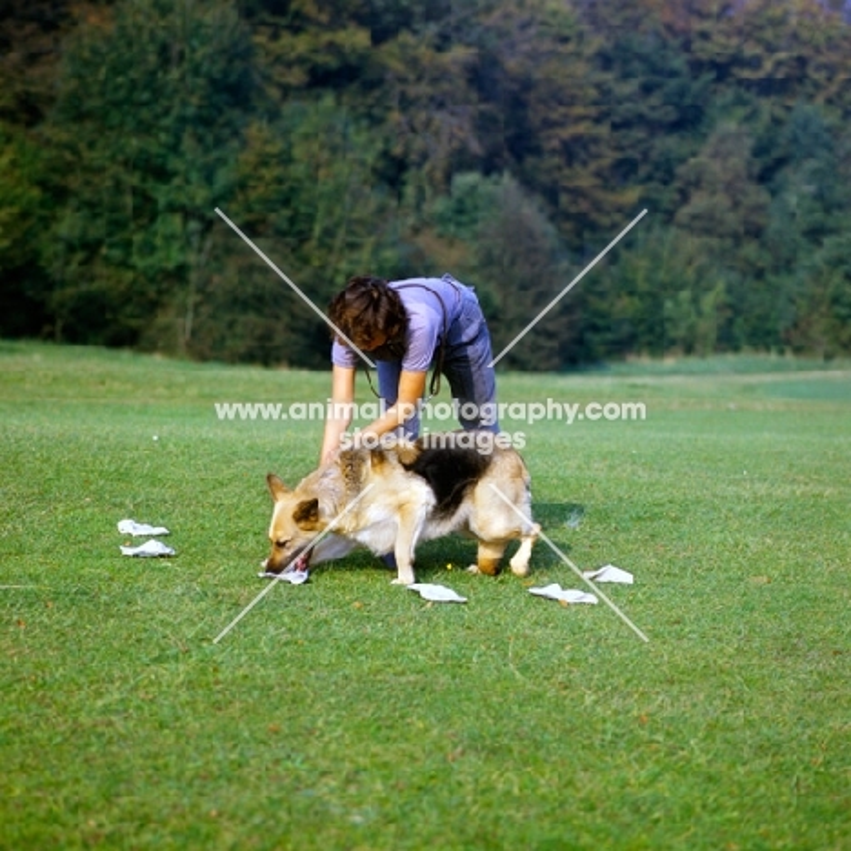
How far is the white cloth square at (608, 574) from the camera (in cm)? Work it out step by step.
Endpoints: (584, 573), (633, 576)
Physical span ≈ 34.7 cm
Span in the image = √((633 − 584)² + (576 − 573)²) = 49 px
Focal length ≈ 1340 px
Distance from the camera = focal length × physical span / span in the image = 1340 × 34.7 / 49 = 948.9 cm
